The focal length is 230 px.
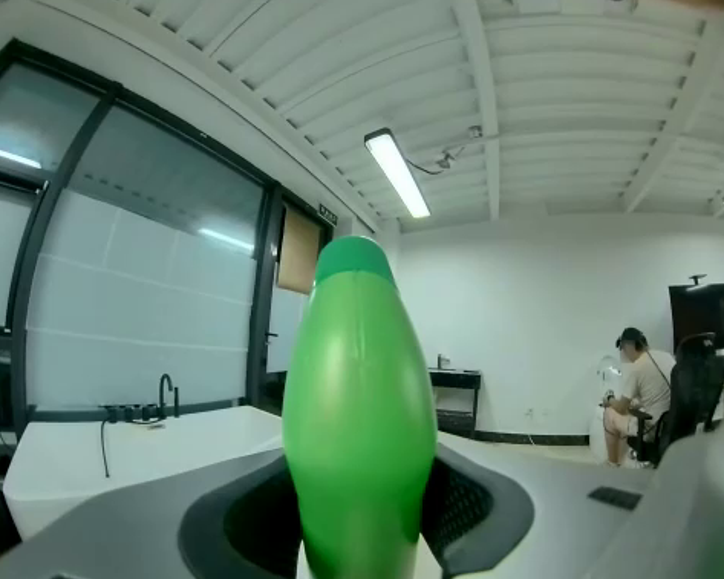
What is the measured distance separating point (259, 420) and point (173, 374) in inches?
25.42

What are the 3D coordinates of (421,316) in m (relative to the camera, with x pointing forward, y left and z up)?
(2.786, -0.737, -0.323)

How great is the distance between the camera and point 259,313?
1.804 metres

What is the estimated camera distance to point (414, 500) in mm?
59

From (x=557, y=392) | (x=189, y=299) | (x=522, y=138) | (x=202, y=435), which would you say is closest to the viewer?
(x=202, y=435)

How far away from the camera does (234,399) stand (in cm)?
153.9

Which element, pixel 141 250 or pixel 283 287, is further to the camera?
pixel 283 287

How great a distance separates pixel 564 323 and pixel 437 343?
1.450m

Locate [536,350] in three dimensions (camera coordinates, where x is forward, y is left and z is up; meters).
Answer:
(2.105, -1.890, -0.604)

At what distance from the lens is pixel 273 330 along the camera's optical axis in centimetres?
193.0

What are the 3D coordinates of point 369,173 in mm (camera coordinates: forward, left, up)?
(2356, -85, 1228)

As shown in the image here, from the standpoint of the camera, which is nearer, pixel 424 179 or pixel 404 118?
pixel 404 118

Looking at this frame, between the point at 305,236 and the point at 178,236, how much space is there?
1290mm

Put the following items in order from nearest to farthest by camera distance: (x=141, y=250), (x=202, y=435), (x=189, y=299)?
1. (x=202, y=435)
2. (x=141, y=250)
3. (x=189, y=299)

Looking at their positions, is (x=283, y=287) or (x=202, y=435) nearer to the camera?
(x=202, y=435)

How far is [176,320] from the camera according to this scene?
124.8 cm

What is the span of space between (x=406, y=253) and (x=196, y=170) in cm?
248.9

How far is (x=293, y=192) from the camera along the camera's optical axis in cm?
226.0

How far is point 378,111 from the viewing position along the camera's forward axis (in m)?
1.625

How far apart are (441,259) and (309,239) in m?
1.607

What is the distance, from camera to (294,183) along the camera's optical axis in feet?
7.011

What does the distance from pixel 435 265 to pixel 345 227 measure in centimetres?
120.7

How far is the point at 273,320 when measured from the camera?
1.943 metres
